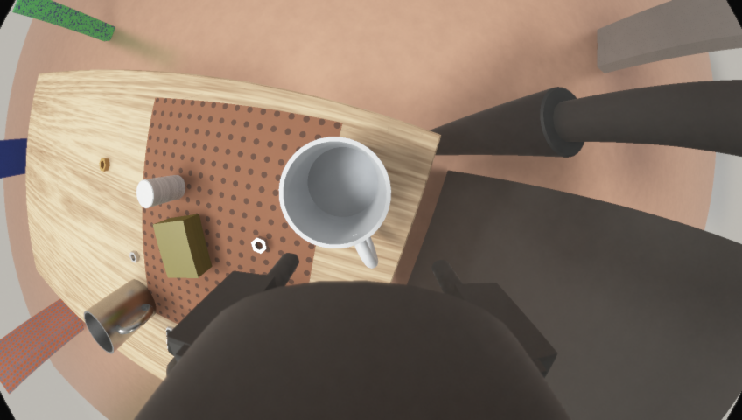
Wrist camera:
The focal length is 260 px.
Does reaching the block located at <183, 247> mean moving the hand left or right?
left
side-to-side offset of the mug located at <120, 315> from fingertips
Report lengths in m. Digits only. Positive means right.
-0.338
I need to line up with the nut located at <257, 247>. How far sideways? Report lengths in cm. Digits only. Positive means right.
-12.5
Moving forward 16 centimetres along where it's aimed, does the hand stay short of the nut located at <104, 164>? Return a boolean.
False
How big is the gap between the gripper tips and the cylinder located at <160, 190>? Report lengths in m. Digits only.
0.235
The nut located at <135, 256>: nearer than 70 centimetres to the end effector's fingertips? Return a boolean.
True
